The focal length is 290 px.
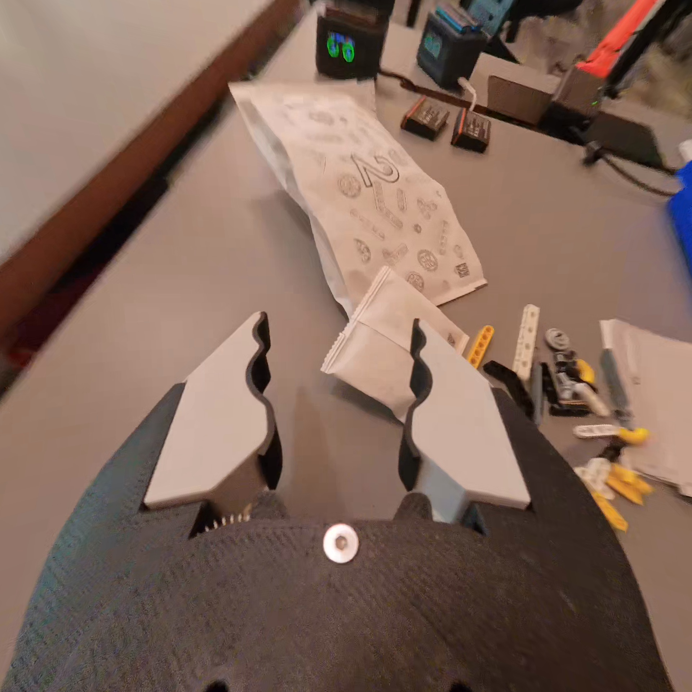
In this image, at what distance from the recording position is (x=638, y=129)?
1.378 feet

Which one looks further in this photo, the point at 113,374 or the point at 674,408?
the point at 674,408

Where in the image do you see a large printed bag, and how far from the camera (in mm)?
[374,202], 219 mm

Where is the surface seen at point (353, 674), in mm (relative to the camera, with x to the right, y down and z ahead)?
(1, 43, 38)

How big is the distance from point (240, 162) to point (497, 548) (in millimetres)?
320

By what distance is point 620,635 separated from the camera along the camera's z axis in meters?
0.044

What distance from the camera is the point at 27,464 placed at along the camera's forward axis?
0.148 m

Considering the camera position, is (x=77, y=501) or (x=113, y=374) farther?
(x=113, y=374)

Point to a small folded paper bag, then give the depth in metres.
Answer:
(371, 359), 0.179 metres

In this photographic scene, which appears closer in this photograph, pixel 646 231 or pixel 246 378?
pixel 246 378

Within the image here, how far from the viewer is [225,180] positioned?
0.254 meters

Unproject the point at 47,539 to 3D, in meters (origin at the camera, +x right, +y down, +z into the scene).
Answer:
(-0.141, 0.091, 0.138)

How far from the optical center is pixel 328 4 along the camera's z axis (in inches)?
11.98

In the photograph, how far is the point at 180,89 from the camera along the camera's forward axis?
0.827ft

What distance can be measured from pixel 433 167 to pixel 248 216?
204 mm

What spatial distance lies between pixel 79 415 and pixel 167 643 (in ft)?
0.569

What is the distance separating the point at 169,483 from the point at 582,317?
0.315m

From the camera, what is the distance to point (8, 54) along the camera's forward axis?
0.235 metres

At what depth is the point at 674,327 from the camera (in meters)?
0.266
